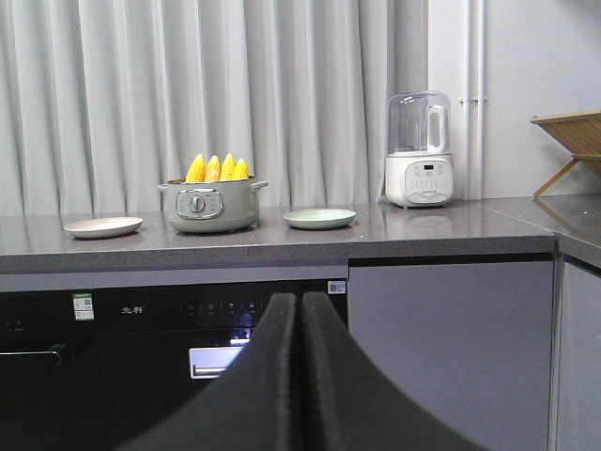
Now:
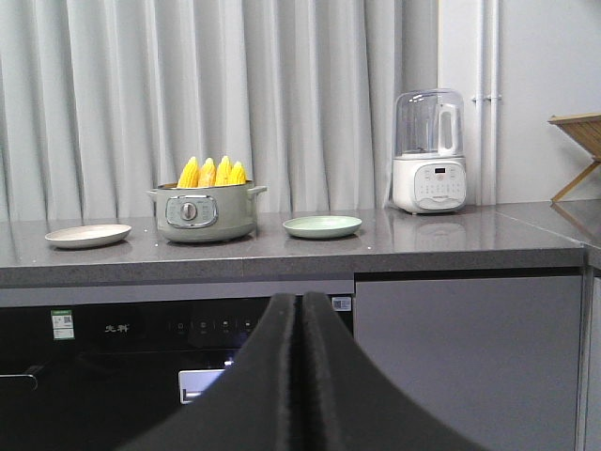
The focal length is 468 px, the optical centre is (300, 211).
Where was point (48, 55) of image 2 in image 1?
[61, 59]
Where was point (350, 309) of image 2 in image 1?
[344, 292]
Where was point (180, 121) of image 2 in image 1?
[186, 121]
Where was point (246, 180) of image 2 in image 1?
[249, 176]
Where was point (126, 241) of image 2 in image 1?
[138, 232]
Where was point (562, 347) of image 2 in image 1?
[536, 325]
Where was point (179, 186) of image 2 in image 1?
[188, 181]
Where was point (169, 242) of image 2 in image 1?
[178, 233]
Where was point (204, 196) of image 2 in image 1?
[211, 190]
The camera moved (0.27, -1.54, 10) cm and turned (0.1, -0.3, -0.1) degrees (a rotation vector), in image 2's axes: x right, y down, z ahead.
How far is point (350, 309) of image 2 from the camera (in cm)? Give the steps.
Same point in image 1: (344, 292)
Lens distortion: small
Without the rotation = (344, 292) rotated by (-0.1, 0.3, 0.1) degrees = (346, 293)
Disparity in y = 293 - 309 = -16 px
Pixels from centre = 293 - 211 = 82 px
Depth = (focal length * move down - pixels from centre * move ahead) / disparity = (468 * (-1.54) - 82 * 10) / (-16) = (-720.72 - 820) / (-16) = -1540.72 / (-16) = 96.3 cm
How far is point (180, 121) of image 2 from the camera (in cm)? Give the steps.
Same point in image 1: (186, 121)
Lens distortion: small
Without the rotation = (186, 121) rotated by (-0.1, 0.3, 0.1) degrees = (189, 122)
Disparity in x = 189 - 180 = 9 px, too small to triangulate
Depth by eye ~ 155.6 cm
